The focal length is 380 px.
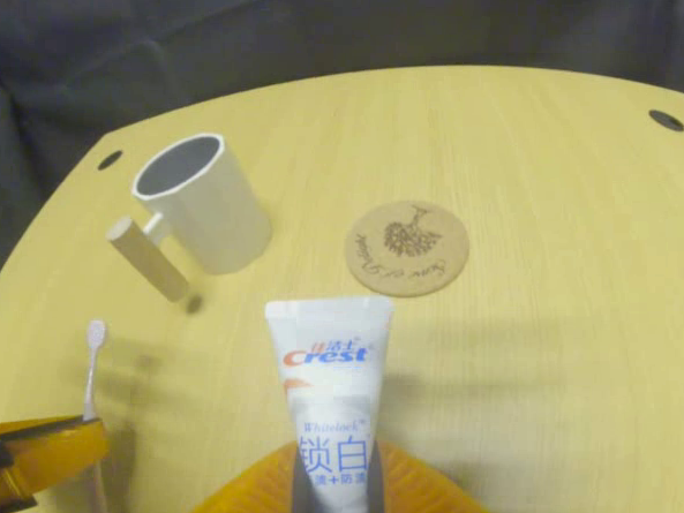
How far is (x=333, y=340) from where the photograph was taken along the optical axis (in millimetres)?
117

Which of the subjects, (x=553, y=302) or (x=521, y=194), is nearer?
(x=553, y=302)

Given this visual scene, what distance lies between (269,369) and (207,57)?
64.1 cm

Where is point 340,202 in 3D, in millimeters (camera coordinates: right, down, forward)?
(-1, -50, 298)

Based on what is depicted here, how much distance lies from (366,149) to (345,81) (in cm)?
19.8

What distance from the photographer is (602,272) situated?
20.5 cm

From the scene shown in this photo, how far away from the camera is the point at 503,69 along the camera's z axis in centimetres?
42.7

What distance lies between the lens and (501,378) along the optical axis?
0.18 metres

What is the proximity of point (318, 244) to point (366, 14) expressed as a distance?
460 mm

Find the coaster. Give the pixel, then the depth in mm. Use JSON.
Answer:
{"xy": [407, 248], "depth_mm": 254}

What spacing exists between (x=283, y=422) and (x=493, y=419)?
0.12 m

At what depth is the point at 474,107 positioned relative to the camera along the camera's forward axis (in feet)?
1.22

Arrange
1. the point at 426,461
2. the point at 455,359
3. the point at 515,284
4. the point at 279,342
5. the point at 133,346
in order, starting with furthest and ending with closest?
1. the point at 133,346
2. the point at 515,284
3. the point at 455,359
4. the point at 426,461
5. the point at 279,342

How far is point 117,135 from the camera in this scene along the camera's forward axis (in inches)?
22.51

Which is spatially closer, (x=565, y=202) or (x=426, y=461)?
(x=426, y=461)

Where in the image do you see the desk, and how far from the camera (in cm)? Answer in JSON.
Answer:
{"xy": [576, 249], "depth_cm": 22.2}

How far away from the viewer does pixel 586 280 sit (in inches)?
8.05

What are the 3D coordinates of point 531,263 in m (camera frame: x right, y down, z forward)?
(0.126, 0.003, 0.224)

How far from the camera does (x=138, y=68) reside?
1.883 feet

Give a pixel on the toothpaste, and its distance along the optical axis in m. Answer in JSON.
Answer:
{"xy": [333, 376], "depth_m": 0.115}
